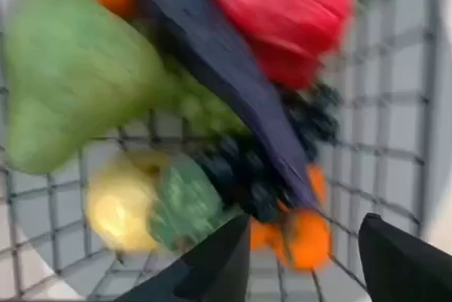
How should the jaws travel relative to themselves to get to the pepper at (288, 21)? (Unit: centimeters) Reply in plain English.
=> 0.1 centimeters to the left, 6.9 centimeters up and 10.5 centimeters forward in the gripper frame.
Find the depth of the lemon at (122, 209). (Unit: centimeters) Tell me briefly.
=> Approximately 19.8 centimeters.
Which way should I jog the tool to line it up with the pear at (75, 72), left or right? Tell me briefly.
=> The pear at (75, 72)? left.
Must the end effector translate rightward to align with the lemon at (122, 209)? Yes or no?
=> No
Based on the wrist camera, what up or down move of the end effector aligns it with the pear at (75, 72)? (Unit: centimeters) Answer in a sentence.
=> Jog 4.4 centimeters up.
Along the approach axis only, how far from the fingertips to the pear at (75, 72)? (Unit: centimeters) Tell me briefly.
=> 7.2 centimeters.
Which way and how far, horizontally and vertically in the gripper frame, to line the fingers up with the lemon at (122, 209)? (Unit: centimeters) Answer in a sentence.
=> Aligning the claw with the lemon at (122, 209) in the gripper frame takes 9.9 centimeters to the left and 3.5 centimeters down.
